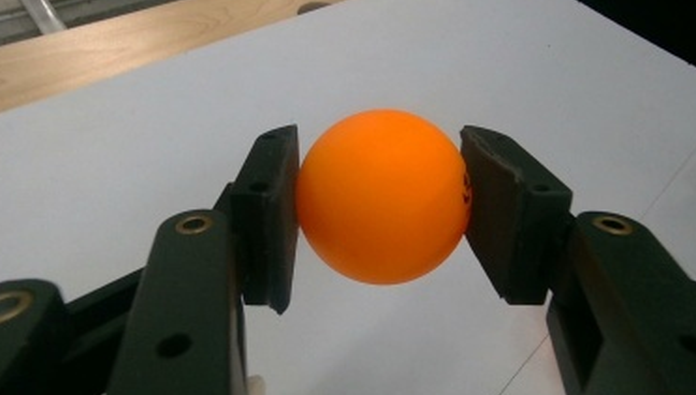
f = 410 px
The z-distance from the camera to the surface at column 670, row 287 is 61 mm.
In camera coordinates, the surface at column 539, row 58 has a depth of 365 mm.
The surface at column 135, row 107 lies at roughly 266 mm from the camera.
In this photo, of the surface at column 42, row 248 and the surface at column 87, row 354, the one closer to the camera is the surface at column 87, row 354.
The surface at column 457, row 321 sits 207 mm from the camera.
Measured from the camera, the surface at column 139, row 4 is 1486 mm away.
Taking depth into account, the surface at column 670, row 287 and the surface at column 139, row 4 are 1793 mm apart.
